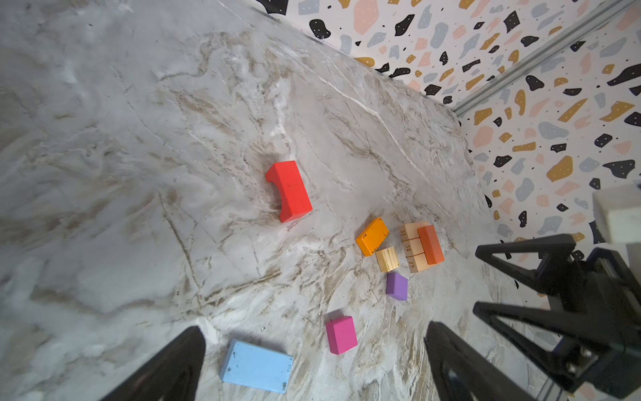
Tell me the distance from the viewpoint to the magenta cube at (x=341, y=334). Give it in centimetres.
It's 25.7 centimetres away.
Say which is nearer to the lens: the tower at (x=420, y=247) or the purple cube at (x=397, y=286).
Looks like the purple cube.
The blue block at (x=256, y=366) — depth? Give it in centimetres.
Depth: 20.2 centimetres.
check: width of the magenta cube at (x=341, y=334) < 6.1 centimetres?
yes
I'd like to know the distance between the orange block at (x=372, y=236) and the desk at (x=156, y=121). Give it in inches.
Roughly 11.4 inches.
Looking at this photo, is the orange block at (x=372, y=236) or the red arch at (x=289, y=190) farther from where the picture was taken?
The orange block is the more distant one.
